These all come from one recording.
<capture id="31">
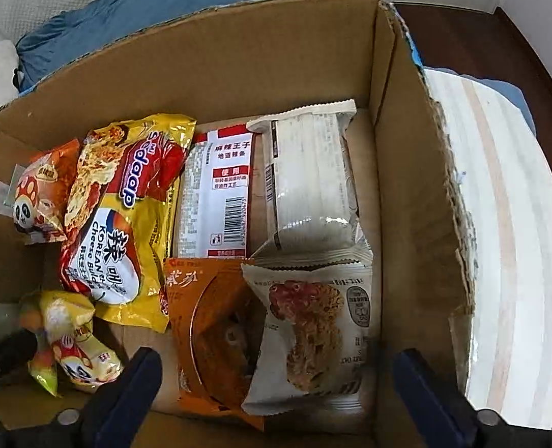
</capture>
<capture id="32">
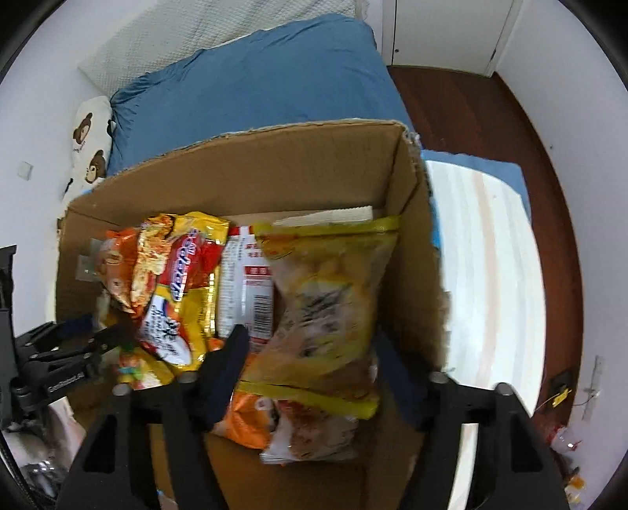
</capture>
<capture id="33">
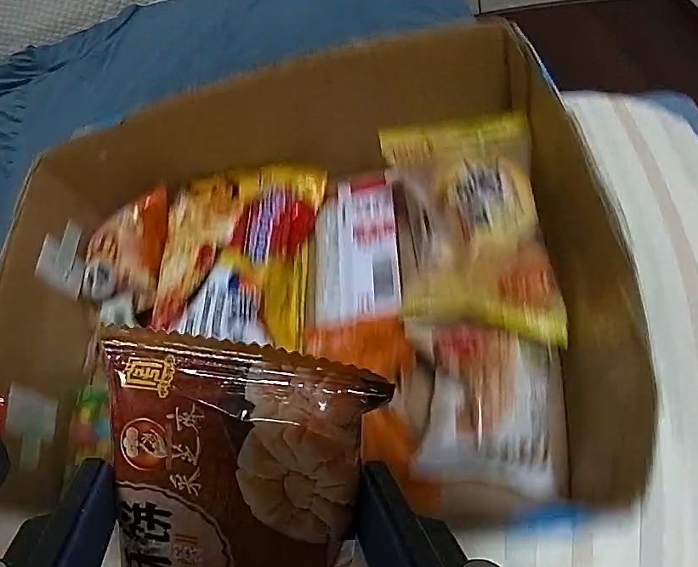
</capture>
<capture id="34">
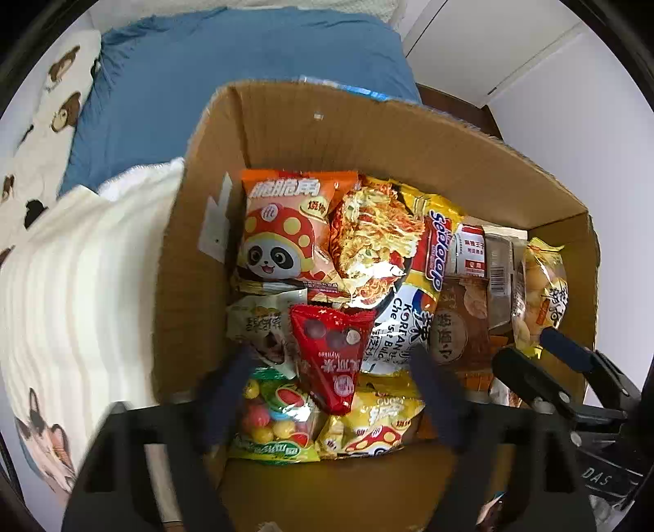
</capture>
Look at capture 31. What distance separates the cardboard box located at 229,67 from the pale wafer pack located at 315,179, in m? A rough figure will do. 0.09
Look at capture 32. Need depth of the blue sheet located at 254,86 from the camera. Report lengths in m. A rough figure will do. 0.65
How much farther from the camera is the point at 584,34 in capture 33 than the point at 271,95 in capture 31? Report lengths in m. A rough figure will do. 1.29
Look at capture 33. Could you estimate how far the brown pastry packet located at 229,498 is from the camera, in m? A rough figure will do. 0.10
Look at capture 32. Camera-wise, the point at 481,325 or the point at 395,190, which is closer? point at 395,190
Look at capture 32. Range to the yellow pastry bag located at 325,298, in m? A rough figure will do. 0.12
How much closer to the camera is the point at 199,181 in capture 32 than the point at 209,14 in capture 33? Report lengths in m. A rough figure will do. 0.99
